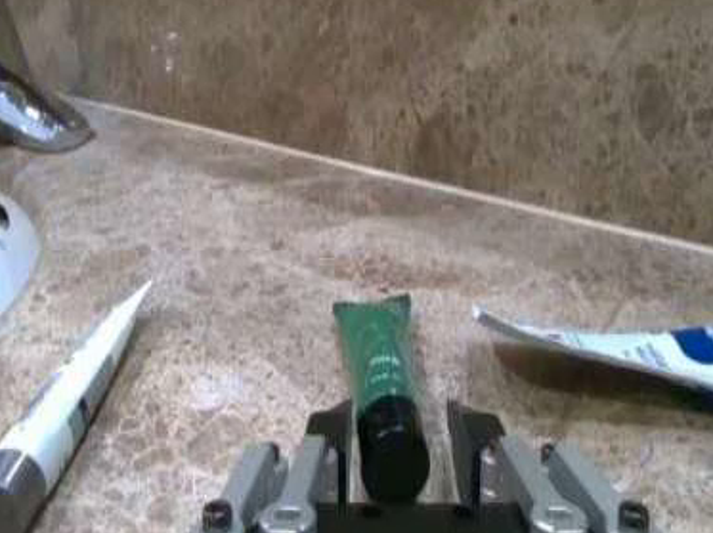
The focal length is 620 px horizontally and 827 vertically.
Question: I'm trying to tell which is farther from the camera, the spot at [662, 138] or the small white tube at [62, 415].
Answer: the spot at [662, 138]

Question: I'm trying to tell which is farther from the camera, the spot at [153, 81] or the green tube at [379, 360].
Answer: the spot at [153, 81]

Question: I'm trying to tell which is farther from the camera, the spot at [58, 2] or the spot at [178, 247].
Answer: the spot at [58, 2]

